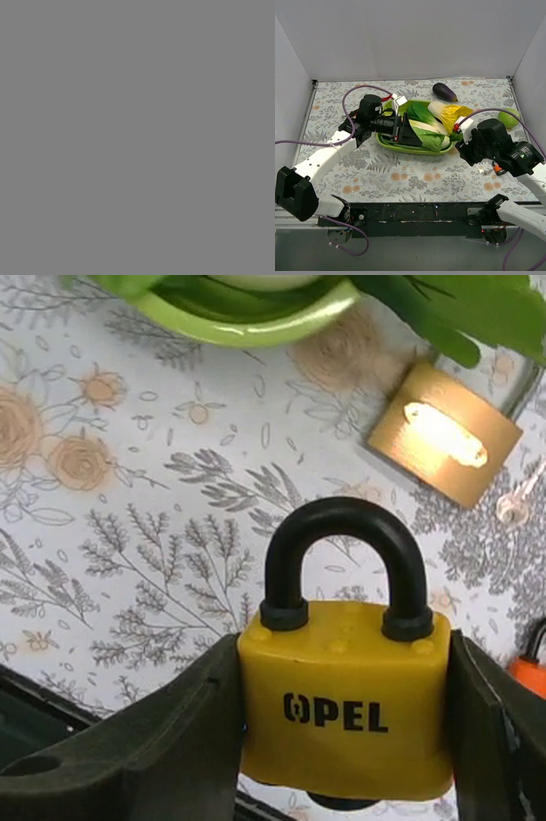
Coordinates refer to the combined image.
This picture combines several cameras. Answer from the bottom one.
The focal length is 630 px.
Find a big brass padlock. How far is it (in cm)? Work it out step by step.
Location: (446, 435)
Opposite edges: (406, 377), (515, 445)
Apparent size = sqrt((515 - 406)^2 + (445 - 377)^2) = 128 px
True size: about 6.5 cm
Depth = focal length * true size / apparent size = 630 * 6.5 / 128 = 32.0 cm
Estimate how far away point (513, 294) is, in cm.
16.8
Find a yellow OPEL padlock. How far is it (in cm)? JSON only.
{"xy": [347, 695], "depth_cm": 12.5}
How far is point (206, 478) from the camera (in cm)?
32.1
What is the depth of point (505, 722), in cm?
9.2
